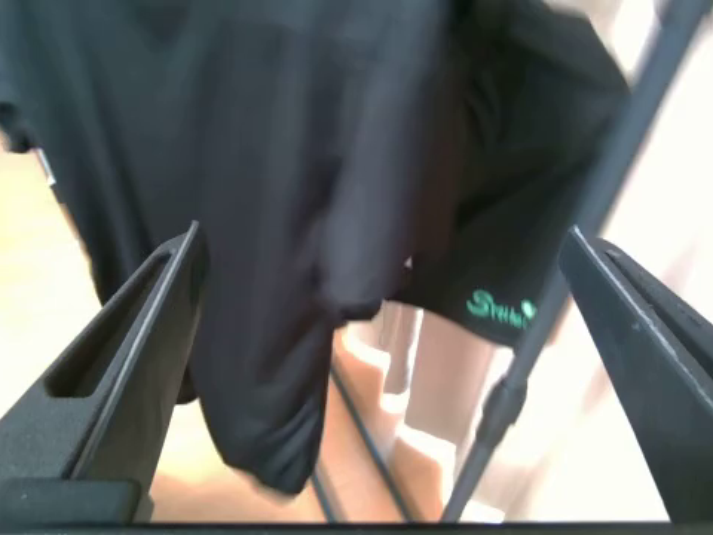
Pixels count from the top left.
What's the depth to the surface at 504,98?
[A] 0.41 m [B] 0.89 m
[A] 0.41 m

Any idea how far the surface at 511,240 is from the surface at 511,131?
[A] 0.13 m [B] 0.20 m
[A] 0.13 m

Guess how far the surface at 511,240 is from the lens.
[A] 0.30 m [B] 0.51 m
[B] 0.51 m

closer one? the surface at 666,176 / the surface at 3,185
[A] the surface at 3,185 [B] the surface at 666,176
[B] the surface at 666,176

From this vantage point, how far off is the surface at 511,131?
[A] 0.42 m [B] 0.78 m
[A] 0.42 m

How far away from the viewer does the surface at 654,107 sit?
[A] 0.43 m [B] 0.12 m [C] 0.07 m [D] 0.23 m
[D] 0.23 m

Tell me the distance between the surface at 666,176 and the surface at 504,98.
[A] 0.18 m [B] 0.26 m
[A] 0.18 m

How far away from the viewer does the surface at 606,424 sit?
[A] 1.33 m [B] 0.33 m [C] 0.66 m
[C] 0.66 m

